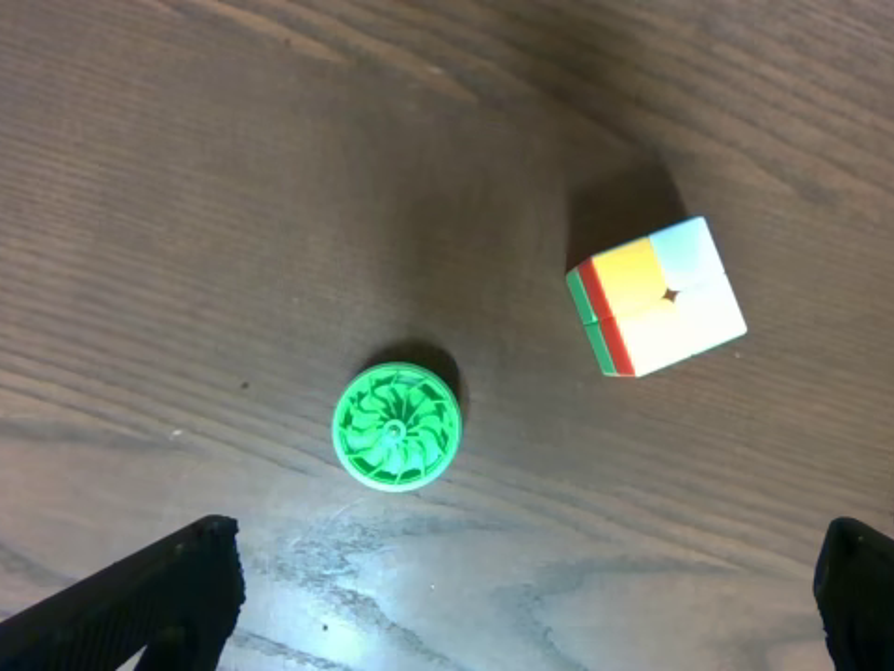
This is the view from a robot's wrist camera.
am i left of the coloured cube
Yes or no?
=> Yes.
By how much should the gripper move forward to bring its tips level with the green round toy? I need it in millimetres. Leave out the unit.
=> 130
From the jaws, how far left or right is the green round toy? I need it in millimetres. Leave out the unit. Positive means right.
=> -48
